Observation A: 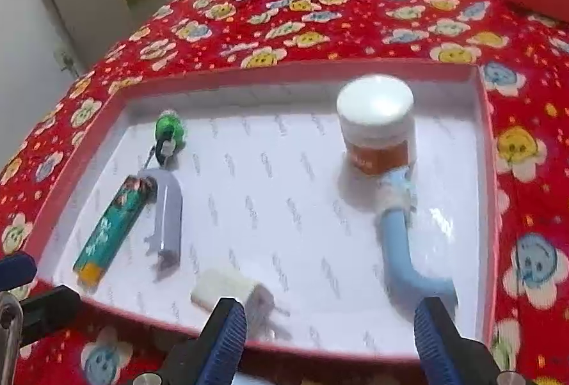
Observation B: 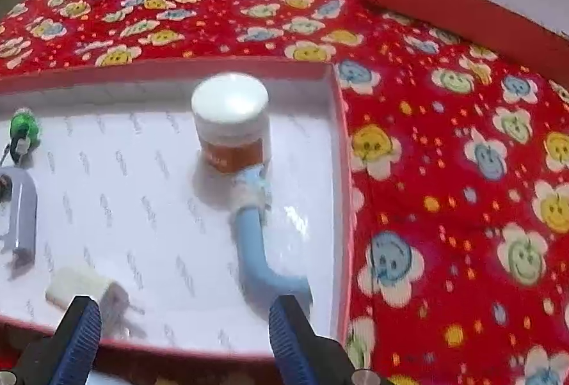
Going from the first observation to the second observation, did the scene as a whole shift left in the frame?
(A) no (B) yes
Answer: (B) yes
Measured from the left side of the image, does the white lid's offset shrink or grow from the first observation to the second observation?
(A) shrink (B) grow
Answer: (A) shrink
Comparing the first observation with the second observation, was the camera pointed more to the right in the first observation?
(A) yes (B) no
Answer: (B) no
